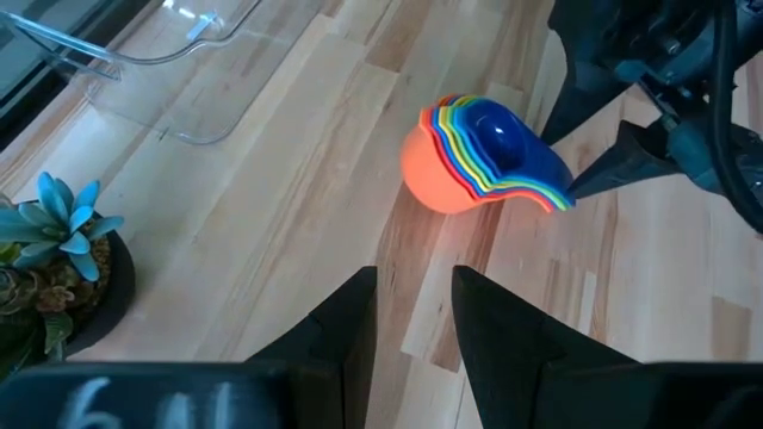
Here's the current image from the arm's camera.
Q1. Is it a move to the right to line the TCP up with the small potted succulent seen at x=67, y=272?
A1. no

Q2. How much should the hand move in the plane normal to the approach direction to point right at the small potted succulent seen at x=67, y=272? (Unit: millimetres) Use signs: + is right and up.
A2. [-176, -39]

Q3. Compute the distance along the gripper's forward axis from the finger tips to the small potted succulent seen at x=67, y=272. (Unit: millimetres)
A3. 80

